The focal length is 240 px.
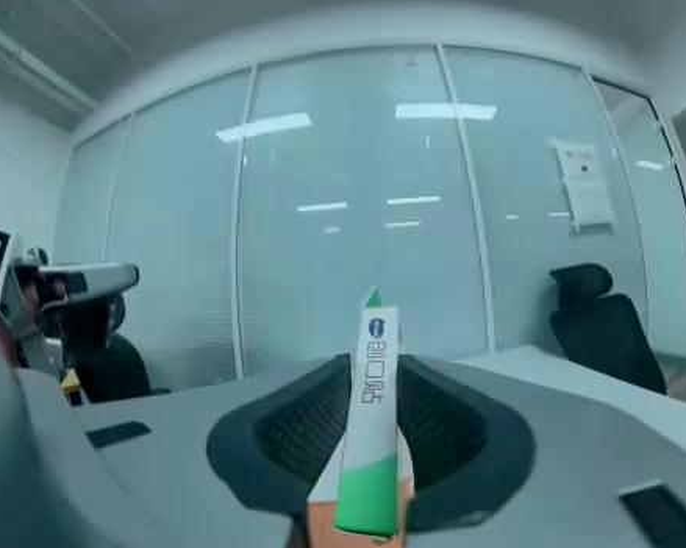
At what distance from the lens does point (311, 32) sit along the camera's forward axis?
108.5 centimetres

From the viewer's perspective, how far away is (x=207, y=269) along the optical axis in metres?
1.129

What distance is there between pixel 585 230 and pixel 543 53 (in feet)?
4.262

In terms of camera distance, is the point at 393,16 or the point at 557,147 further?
the point at 393,16

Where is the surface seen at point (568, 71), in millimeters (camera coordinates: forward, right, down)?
(827, 1562, -1377)

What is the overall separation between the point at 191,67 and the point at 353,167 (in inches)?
61.86

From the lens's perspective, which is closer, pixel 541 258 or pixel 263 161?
pixel 541 258

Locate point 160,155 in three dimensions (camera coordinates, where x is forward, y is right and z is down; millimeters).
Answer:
(1216, -1197, -704)

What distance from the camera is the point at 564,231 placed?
0.870 metres

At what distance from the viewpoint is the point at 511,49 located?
0.876 m

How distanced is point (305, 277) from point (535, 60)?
2023 millimetres

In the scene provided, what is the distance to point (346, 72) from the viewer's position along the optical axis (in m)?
1.043

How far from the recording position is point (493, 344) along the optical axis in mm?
912

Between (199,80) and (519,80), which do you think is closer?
(519,80)

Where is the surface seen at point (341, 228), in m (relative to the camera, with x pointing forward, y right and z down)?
(1.030, -0.009, -0.199)

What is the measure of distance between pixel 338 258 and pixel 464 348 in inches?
26.75

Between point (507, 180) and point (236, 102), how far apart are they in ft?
5.163

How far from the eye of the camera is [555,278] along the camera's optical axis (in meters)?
0.791

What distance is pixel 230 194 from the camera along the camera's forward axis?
44.02 inches

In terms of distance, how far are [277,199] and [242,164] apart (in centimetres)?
29.6

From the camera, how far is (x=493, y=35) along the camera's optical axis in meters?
0.906
